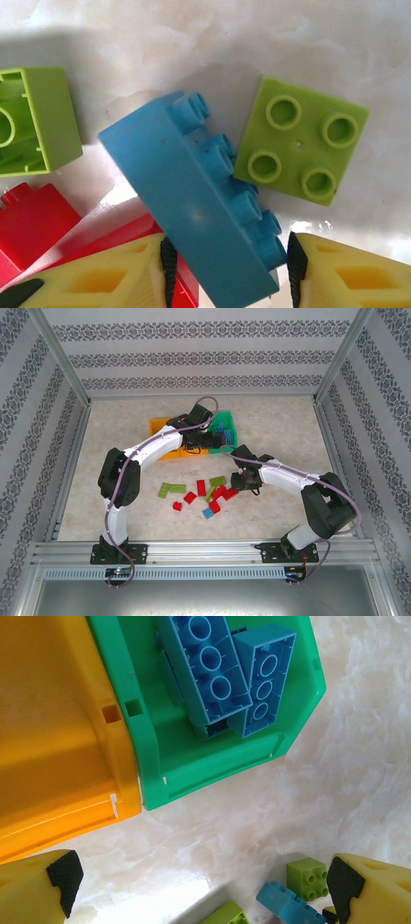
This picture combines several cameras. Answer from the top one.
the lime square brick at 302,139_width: 31 millimeters
